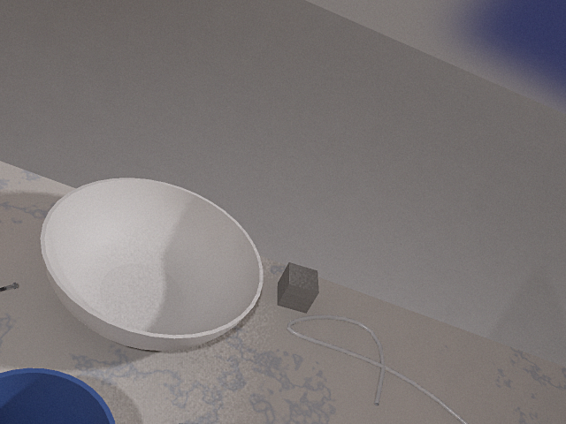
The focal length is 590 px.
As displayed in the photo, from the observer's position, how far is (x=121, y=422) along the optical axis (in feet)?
1.371

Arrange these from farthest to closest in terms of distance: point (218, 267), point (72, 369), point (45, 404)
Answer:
point (218, 267)
point (72, 369)
point (45, 404)

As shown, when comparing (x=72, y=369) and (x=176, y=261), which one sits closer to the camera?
(x=72, y=369)

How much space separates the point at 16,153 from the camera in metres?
2.005

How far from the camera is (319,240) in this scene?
89.96 inches

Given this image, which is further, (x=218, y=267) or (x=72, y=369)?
(x=218, y=267)

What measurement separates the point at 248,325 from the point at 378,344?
133 millimetres

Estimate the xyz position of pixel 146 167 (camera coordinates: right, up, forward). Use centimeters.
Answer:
(-51.3, 16.8, 222.1)

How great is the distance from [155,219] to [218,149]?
198.0 cm

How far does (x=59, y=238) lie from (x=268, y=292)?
0.660 feet

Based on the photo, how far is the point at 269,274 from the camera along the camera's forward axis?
0.598 meters

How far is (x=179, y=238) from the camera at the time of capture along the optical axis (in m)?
0.556

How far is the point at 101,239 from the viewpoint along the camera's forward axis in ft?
1.719

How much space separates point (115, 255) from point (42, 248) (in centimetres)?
10.1

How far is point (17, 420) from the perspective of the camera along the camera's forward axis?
33.4cm

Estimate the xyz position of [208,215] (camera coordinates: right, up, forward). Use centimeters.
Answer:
(-7.0, -0.4, 55.4)

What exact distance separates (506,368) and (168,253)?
14.73 inches

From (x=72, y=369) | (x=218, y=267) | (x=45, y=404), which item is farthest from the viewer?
(x=218, y=267)

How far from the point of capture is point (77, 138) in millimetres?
2196

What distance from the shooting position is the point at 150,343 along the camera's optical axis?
0.417m

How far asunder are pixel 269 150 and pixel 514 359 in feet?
6.856

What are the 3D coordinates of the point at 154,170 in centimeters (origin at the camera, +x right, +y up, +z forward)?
(-48.5, 15.8, 222.7)
